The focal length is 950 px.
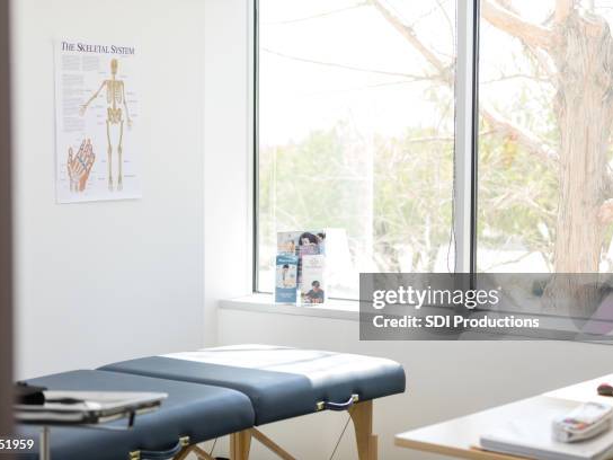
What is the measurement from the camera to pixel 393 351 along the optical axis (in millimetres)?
3785

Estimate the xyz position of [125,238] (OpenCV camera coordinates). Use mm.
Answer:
(-734, 34, 3849)

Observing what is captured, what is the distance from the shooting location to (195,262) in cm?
417

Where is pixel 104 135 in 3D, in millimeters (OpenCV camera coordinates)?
(-796, -370, 3733)

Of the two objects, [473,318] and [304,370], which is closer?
[304,370]

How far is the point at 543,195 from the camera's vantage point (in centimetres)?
357

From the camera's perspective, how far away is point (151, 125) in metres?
3.94

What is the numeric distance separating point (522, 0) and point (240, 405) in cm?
191

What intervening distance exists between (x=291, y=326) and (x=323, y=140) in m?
0.84

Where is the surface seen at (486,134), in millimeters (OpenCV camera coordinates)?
(699, -371, 3704)

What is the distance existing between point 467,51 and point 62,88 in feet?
5.10

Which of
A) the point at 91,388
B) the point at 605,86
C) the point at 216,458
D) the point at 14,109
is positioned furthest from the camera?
the point at 216,458

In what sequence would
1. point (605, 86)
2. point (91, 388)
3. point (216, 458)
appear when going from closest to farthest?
point (91, 388)
point (605, 86)
point (216, 458)

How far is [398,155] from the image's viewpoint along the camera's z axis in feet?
13.1

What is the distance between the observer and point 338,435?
155 inches

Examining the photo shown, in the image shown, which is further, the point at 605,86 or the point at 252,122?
the point at 252,122

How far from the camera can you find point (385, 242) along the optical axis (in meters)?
4.04

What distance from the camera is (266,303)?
415 cm

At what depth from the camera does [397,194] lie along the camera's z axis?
13.1 feet

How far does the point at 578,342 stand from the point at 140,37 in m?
2.08

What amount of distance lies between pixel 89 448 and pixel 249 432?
1.20 m

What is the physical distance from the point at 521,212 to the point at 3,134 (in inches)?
135
